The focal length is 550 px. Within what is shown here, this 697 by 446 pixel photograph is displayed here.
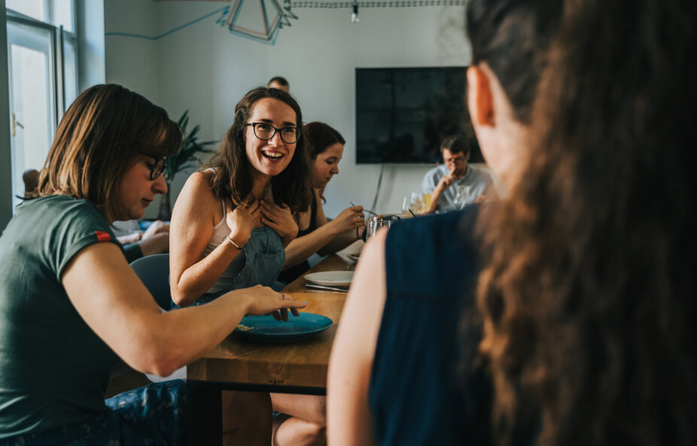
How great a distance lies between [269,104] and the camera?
1.90 metres

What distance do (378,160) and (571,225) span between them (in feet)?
16.1

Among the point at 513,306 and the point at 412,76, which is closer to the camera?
the point at 513,306

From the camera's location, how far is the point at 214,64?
17.6 feet

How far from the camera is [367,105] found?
17.3ft

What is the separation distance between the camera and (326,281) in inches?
68.4

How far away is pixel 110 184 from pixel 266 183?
98 cm

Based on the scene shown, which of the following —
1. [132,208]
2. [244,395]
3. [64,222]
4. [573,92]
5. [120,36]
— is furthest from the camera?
[120,36]

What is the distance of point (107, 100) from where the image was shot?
3.51 ft

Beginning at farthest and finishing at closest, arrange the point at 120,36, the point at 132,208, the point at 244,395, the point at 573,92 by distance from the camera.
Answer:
1. the point at 120,36
2. the point at 244,395
3. the point at 132,208
4. the point at 573,92

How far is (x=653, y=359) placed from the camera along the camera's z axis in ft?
1.40

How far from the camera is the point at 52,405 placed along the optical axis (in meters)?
1.00

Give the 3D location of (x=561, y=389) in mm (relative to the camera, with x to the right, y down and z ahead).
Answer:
(170, 133, 436)

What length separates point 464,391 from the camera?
0.48m

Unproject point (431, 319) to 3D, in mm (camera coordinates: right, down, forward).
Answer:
(73, 84, 480)

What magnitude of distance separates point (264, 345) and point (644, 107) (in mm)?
867

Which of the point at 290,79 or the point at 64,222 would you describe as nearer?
the point at 64,222

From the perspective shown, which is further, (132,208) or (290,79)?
(290,79)

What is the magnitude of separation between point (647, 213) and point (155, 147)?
3.15ft

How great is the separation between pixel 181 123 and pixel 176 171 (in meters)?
0.64

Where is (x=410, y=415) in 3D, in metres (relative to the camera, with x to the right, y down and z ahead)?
(0.06, 0.17, 0.49)

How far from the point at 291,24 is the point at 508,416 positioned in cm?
528

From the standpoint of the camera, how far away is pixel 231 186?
1814 millimetres
